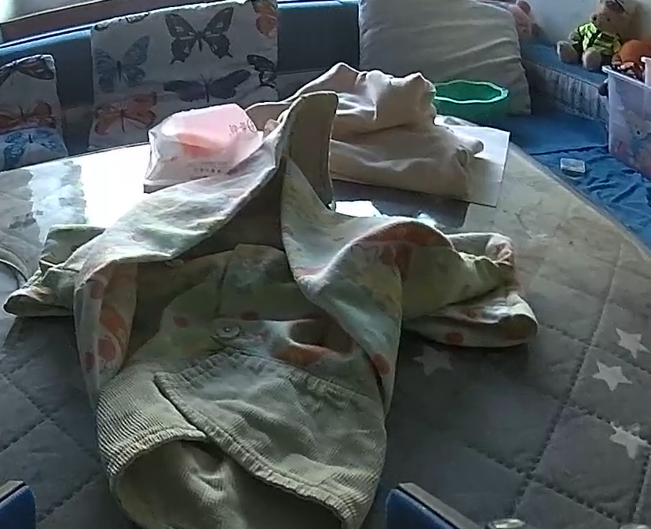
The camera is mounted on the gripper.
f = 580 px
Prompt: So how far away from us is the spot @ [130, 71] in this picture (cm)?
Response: 177.9cm

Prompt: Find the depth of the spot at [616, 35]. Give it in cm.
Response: 169.3cm

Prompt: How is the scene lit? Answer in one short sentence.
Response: Light comes from behind, leaving the foreground dim and shadowed.

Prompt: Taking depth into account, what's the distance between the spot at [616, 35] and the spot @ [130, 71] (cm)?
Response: 162.3cm

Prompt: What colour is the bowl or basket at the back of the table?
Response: Green

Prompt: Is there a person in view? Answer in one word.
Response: No

